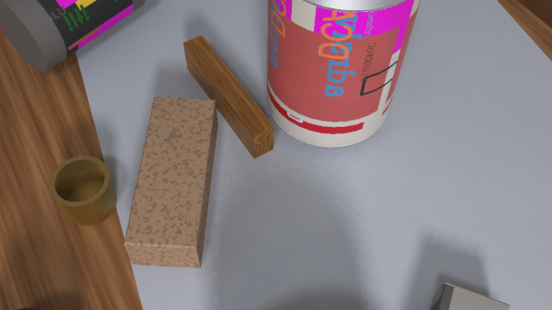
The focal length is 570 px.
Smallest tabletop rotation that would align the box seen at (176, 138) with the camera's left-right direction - 88 degrees
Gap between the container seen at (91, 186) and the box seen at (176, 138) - 0.6 in
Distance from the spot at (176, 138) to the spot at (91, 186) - 2.2 in
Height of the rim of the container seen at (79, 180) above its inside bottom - 0.8 in
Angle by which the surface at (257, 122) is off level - 0 degrees
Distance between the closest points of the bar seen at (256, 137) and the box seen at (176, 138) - 0.2 in
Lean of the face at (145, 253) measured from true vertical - 0 degrees
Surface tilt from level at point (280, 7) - 90 degrees
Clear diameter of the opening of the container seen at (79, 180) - 1.0 in
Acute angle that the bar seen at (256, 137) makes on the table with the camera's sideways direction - 57 degrees
